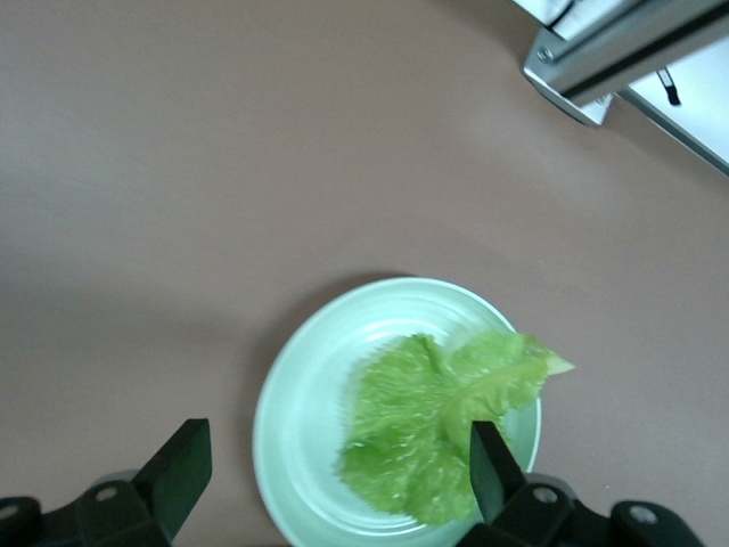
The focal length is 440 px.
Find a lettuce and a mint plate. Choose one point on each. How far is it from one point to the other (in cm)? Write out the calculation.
Lettuce: at (439, 416), depth ≈ 30.1 cm
Mint plate: at (303, 410), depth ≈ 27.9 cm
Offset across the image ≈ 9.0 cm
Depth offset = 30.1 − 27.9 = 2.2 cm
Distance = √(offset across the image² + depth offset²) = √(9.0² + 2.2²) = 9.3 cm
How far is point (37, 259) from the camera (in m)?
0.247
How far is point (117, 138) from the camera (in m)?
0.260
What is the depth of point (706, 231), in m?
0.393
